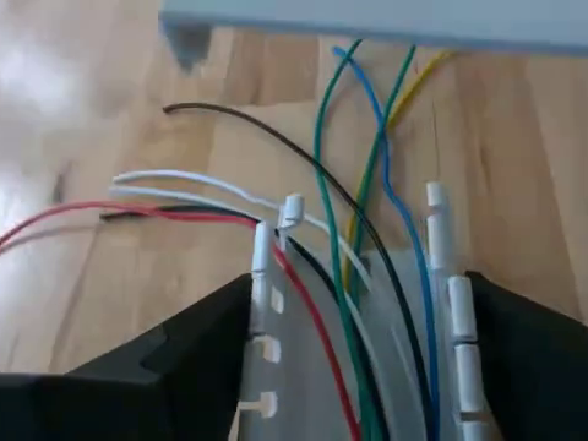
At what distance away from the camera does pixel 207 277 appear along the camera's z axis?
14.8cm

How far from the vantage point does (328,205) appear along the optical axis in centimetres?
14.7

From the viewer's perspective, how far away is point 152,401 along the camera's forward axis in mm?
54

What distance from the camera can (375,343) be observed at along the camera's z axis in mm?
123

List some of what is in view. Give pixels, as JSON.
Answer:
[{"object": "cables", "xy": [333, 233]}]

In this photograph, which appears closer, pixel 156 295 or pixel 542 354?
pixel 542 354

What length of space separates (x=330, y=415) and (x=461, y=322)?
53 millimetres

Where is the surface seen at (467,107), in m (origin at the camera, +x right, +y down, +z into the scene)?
(0.069, -0.045, 0.153)

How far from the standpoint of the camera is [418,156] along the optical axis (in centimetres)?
14.9

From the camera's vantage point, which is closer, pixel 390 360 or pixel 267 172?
pixel 390 360

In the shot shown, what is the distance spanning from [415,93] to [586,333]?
4.66 inches

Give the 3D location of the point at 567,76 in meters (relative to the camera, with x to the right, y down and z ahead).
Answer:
(0.108, -0.057, 0.149)

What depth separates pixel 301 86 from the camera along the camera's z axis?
17.6cm

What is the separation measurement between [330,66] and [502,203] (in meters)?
0.10

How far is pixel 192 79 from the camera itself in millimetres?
193

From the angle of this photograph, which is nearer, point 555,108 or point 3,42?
point 555,108

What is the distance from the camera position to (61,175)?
0.609ft

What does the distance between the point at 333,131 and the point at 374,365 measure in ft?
0.30
